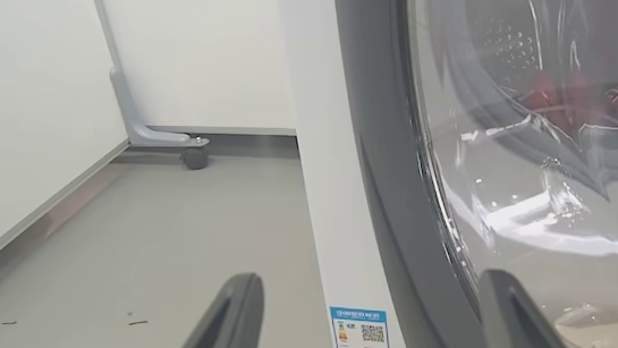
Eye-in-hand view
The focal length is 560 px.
- the spot at pixel x=142, y=1 distance to camera: 1.137 m.
- 3D dist the spot at pixel x=142, y=1 to the spot at pixel x=172, y=8: 0.066 m.
- the spot at pixel x=50, y=330-the spot at pixel x=264, y=91 closer to camera: The spot at pixel x=50, y=330.
